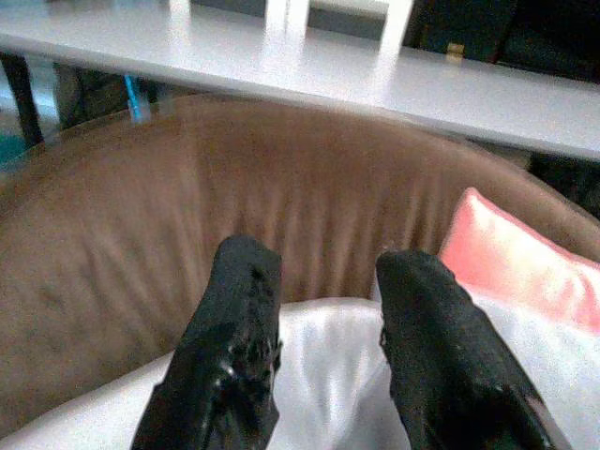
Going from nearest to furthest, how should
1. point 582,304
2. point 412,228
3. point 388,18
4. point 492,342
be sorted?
point 492,342 → point 582,304 → point 412,228 → point 388,18

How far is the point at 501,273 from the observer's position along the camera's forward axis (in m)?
0.38

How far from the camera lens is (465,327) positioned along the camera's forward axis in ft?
0.21

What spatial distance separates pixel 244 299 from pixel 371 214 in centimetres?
44.4

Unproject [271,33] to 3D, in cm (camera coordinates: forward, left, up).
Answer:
(110.6, 8.4, 54.4)

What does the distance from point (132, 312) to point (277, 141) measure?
285 mm

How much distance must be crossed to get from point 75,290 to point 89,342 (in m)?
0.07

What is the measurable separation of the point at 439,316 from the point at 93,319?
17.99 inches

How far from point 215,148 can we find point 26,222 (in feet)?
0.73

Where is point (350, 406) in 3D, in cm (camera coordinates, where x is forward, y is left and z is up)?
(25.5, -3.4, -12.6)

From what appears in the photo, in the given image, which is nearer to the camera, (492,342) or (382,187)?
(492,342)

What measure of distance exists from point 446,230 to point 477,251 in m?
0.09

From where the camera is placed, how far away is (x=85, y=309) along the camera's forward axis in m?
0.42

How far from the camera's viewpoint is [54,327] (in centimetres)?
40.2

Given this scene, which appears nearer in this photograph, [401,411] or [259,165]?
[401,411]

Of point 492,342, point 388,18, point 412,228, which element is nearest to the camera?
point 492,342

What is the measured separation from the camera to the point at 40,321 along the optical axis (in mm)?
391

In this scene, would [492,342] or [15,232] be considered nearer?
[492,342]

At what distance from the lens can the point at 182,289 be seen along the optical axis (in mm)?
491

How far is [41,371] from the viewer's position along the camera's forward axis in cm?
39.7

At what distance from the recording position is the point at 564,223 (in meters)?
0.48

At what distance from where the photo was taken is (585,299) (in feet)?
1.11

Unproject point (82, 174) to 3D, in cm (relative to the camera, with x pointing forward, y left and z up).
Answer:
(43.1, 24.8, 5.1)
